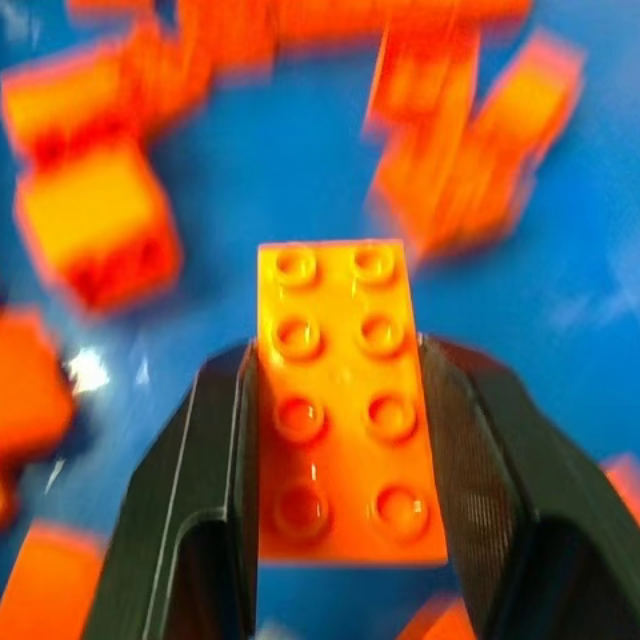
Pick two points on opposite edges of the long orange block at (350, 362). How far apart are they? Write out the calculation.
Actual size ~ 6.1 cm
Opposite edges: (349, 240), (353, 564)
Apparent size = sqrt((353 - 349)**2 + (564 - 240)**2) = 324 px
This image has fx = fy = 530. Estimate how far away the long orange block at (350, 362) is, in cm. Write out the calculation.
Distance = focal length * actual size / apparent size = 530 * 6.1 / 324 = 10.0 cm
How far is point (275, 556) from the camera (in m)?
0.083
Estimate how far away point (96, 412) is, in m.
0.140
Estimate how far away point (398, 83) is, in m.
0.174
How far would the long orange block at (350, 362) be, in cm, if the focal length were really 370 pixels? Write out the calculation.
Distance = focal length * actual size / apparent size = 370 * 6.1 / 324 = 7.0 cm
